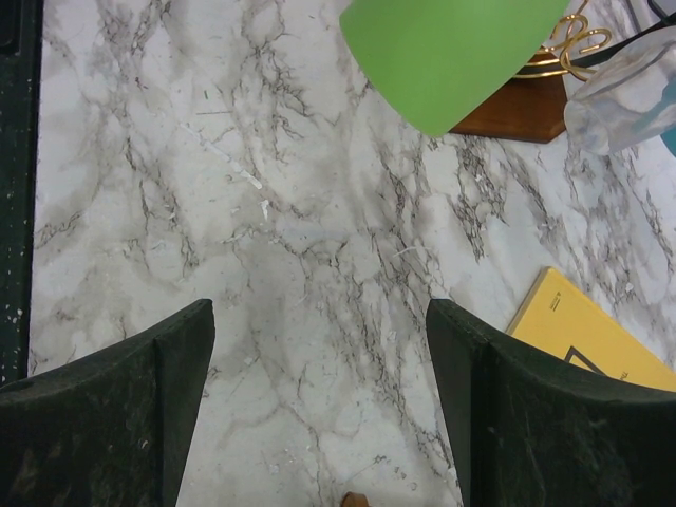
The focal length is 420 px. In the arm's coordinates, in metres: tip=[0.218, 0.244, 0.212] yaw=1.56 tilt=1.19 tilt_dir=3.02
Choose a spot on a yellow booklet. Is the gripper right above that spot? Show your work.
Yellow booklet: pixel (557, 319)
Spot straight below the gripper: (263, 349)
Offset right in the picture ≈ 0.273 m
Offset up in the picture ≈ 0.028 m
Picture right, in the arm's axes = (cos(yaw), sin(yaw)) = (cos(1.56), sin(1.56)) = (0.011, 1.000)
Picture up, in the arm's axes = (-sin(yaw), cos(yaw)) = (-1.000, 0.011)
Move = offset right * picture right + offset up * picture up = 0.273 * (0.011, 1.000) + 0.028 * (-1.000, 0.011) = (-0.025, 0.273) m
Target = tip + move = (0.218, 0.244) + (-0.025, 0.273) = (0.193, 0.517) m
Distance to move = sqrt((-0.025)^2 + 0.273^2) = 0.274 m
Lined up (within 0.02 m)? 0.274 >= 0.02, so no
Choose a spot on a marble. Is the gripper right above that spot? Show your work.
Marble: pixel (226, 163)
Spot straight below the gripper: (263, 349)
Offset right in the picture ≈ -0.040 m
Offset up in the picture ≈ 0.160 m
Picture right, in the arm's axes = (cos(yaw), sin(yaw)) = (cos(1.56), sin(1.56)) = (0.011, 1.000)
Picture up, in the arm's axes = (-sin(yaw), cos(yaw)) = (-1.000, 0.011)
Move = offset right * picture right + offset up * picture up = -0.040 * (0.011, 1.000) + 0.160 * (-1.000, 0.011) = (-0.160, -0.038) m
Target = tip + move = (0.218, 0.244) + (-0.160, -0.038) = (0.058, 0.206) m
Distance to move = sqrt((-0.160)^2 + (-0.038)^2) = 0.164 m
Lined up (within 0.02 m)? 0.164 >= 0.02, so no
